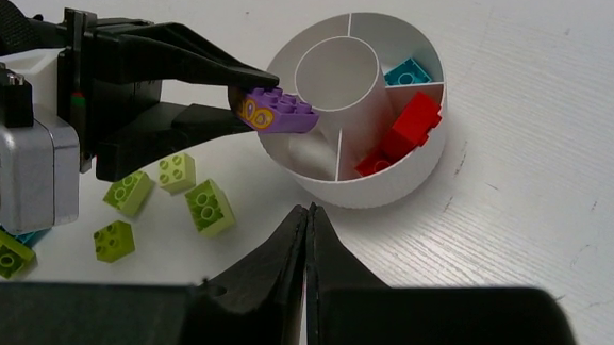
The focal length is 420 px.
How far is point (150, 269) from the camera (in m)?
0.418
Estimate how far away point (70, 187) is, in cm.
16.6
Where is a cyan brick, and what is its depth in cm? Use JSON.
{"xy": [408, 71], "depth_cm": 36.5}
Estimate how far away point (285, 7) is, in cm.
49.5
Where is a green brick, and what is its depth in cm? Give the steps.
Position in the image: (210, 207)
Edges: (197, 185), (221, 232)
Size in the image = √((221 - 197)² + (232 - 185)²) = 53 px
Real size ≈ 5.3 cm
Distance from the camera = focal length · real size / size in the image = 420 · 5.3 / 53 = 42.0 cm
